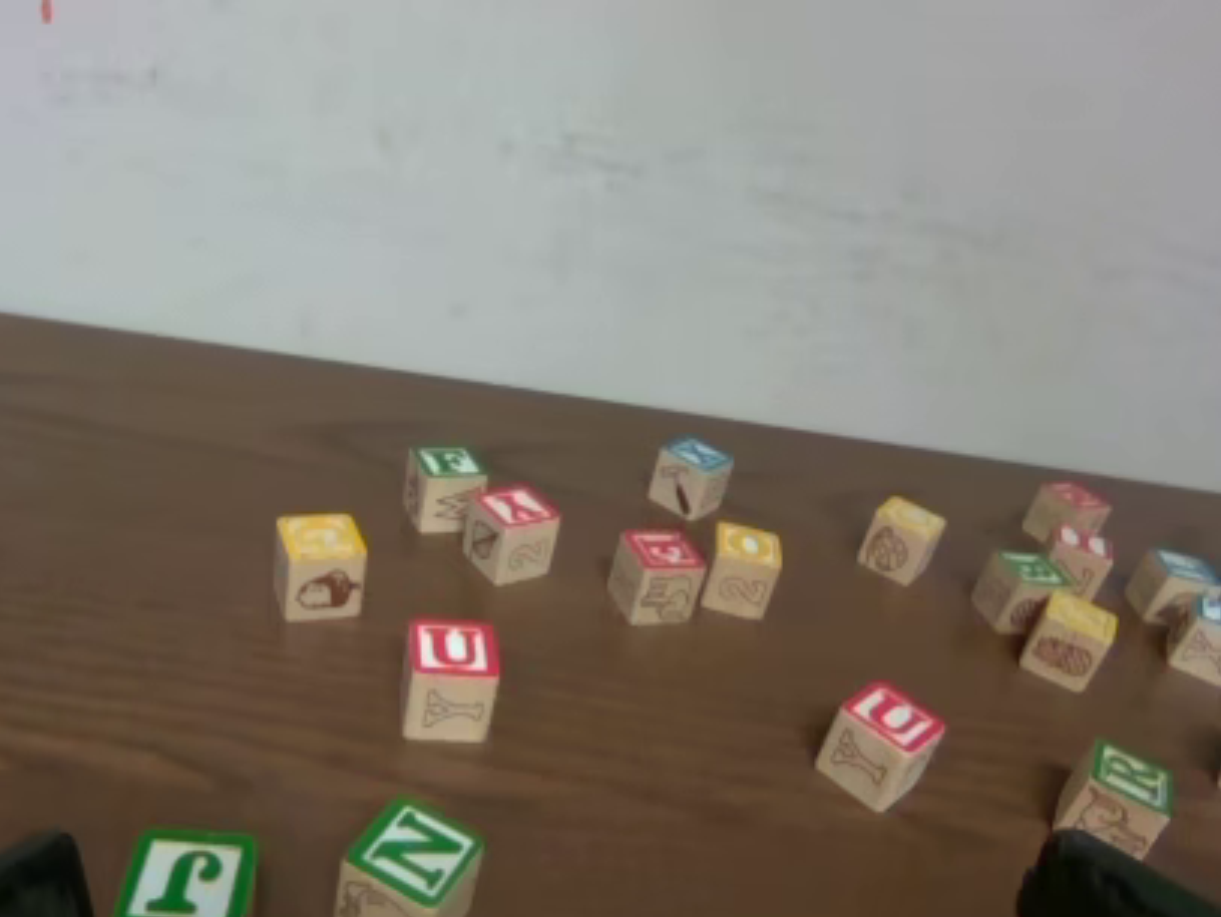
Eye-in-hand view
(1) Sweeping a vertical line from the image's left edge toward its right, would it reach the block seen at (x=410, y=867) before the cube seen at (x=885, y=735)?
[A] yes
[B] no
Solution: [A] yes
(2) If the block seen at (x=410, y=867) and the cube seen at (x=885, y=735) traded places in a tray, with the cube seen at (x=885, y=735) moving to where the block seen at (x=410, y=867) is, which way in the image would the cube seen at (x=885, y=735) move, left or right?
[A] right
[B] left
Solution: [B] left
